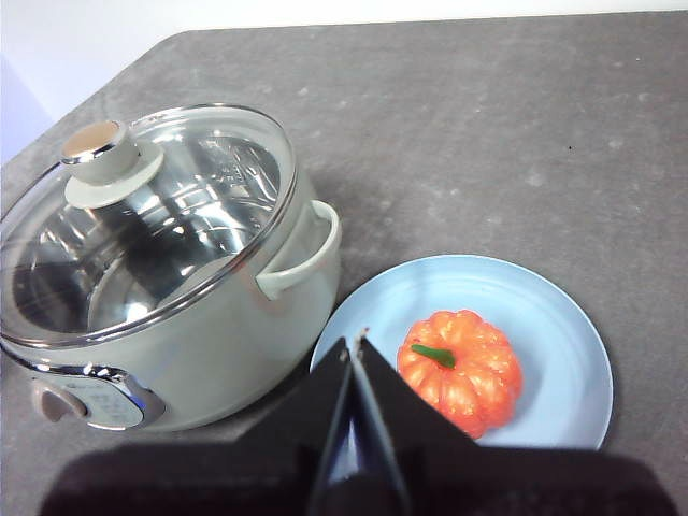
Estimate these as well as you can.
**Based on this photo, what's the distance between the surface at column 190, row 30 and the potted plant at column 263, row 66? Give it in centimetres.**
not in frame

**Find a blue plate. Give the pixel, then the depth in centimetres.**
column 559, row 333, 34.7 cm

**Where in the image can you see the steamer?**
column 215, row 333

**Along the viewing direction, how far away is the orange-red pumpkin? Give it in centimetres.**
29.4 cm

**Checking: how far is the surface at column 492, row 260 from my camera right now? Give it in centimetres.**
38.1 cm

